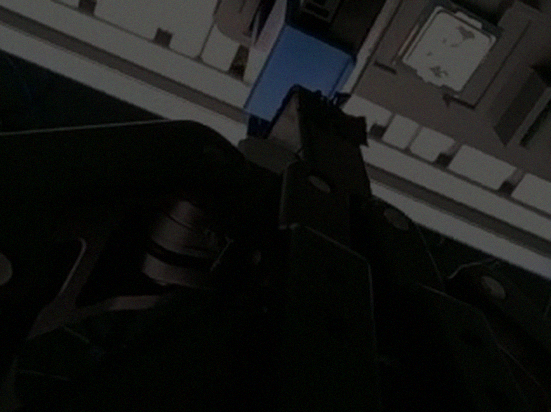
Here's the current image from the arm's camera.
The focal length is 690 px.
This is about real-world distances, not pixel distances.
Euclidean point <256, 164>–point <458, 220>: 0.27 m.
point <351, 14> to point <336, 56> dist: 0.01 m.
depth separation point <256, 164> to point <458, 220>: 0.25 m.
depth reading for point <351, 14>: 0.18 m.
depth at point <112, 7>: 0.33 m.
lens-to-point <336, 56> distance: 0.18 m.
